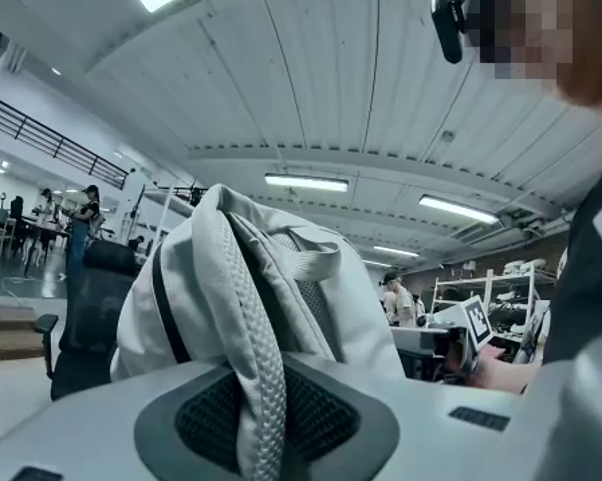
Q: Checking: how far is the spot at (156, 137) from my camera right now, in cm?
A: ~233.1 centimeters
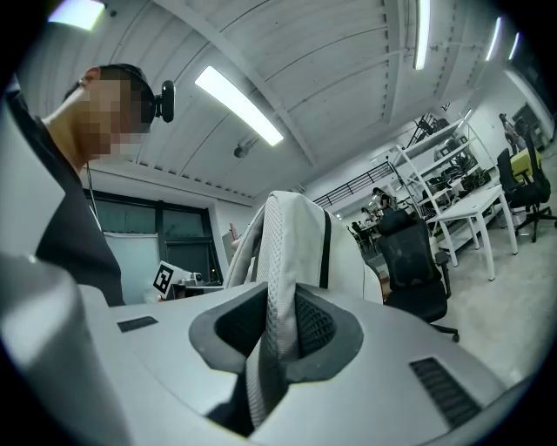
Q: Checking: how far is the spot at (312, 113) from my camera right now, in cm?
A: ~174.2 centimeters
